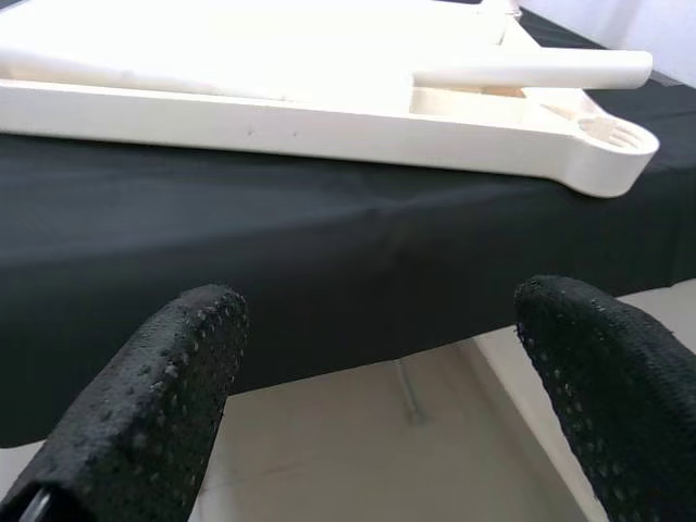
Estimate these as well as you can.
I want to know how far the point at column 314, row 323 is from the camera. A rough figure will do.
25 centimetres

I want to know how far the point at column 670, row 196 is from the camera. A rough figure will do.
29 centimetres

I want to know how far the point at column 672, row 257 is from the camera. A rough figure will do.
32 centimetres

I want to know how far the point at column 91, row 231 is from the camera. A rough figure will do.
21 centimetres

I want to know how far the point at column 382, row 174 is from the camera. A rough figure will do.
27 centimetres

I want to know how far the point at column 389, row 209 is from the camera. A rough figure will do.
24 centimetres

